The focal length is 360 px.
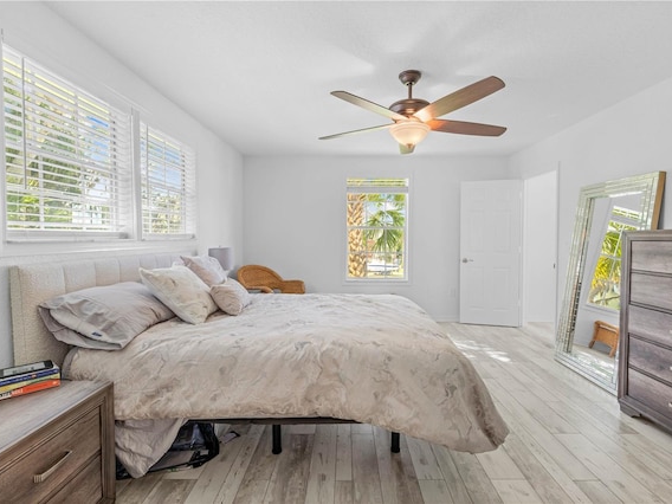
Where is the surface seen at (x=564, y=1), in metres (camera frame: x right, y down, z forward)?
(1.22, -1.33, 1.92)

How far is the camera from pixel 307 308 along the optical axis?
9.30 ft

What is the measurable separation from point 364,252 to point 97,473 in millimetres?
4466

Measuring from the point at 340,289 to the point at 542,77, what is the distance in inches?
148

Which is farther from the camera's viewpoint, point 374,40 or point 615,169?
point 615,169

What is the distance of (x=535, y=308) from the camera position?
562 centimetres

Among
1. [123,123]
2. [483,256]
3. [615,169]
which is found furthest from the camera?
[483,256]

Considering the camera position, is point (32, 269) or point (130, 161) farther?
point (130, 161)

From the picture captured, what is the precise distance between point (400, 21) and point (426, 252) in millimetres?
3892

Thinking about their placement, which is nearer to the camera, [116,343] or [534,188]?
[116,343]

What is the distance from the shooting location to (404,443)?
2307 mm

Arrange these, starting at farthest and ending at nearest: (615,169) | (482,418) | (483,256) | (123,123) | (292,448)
(483,256) > (615,169) > (123,123) > (292,448) > (482,418)

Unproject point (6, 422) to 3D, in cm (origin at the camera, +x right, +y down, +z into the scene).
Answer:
(-118, 61, 133)

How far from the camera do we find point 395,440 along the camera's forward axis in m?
2.20

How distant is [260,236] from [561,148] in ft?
13.8

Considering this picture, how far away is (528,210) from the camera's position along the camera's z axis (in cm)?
553

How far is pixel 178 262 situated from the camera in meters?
2.97

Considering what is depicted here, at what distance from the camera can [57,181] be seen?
2.14m

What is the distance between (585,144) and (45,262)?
15.6 ft

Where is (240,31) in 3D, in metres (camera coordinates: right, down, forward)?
(-0.58, -1.35, 2.24)

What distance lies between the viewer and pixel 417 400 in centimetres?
179

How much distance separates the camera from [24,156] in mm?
1911

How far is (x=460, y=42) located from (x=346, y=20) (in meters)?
0.76
